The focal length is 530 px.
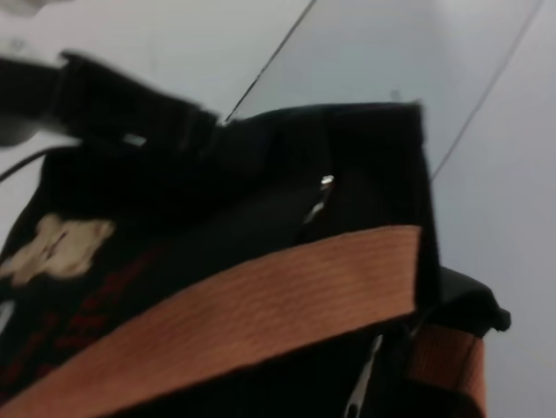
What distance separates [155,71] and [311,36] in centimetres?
23.2

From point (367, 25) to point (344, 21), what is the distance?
0.124 ft

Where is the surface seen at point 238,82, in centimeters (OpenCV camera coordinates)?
(-6.0, -19.4, 81.6)

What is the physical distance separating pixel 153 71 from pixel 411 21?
1.176ft

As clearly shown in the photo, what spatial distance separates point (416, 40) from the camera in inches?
27.71

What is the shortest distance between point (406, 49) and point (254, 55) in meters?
0.234

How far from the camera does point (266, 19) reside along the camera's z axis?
80.7 centimetres

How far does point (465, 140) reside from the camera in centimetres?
60.7

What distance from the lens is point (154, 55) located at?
2.419 ft

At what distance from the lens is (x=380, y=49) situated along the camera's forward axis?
2.379ft

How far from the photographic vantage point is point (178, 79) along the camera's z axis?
2.518 feet

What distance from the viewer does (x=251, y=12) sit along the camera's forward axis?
2.598 ft

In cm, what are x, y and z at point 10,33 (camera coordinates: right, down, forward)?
(-31.1, -20.4, 63.1)

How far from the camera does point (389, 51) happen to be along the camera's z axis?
0.717m
